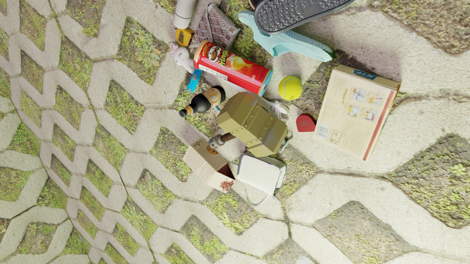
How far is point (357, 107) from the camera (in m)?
0.811
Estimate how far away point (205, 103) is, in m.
1.023
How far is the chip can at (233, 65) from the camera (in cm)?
95.5
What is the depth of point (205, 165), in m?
1.216
